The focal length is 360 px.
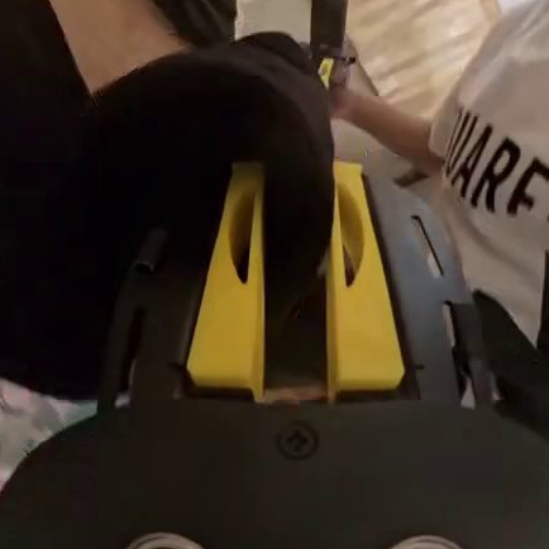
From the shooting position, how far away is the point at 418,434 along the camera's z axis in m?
0.056

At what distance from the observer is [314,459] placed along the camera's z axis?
55 mm

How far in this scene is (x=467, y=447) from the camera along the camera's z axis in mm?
54

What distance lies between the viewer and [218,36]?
2.500 ft

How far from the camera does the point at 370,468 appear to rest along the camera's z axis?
54mm

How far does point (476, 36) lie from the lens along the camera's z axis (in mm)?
1354

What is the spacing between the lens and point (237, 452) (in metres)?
0.057
